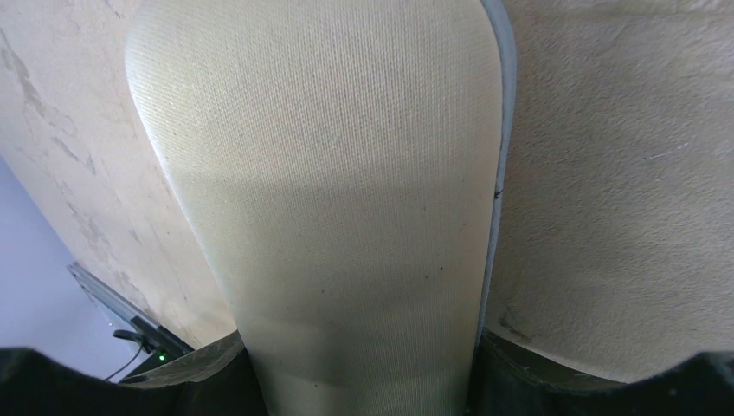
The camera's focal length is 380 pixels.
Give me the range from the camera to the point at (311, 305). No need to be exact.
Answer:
8 centimeters
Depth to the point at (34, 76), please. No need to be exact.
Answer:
28 centimeters
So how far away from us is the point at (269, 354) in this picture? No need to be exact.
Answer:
9 centimeters
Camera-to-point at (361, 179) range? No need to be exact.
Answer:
6 centimeters
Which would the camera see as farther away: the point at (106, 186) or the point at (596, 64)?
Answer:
the point at (106, 186)
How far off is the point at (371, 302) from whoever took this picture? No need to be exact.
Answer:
7 centimeters
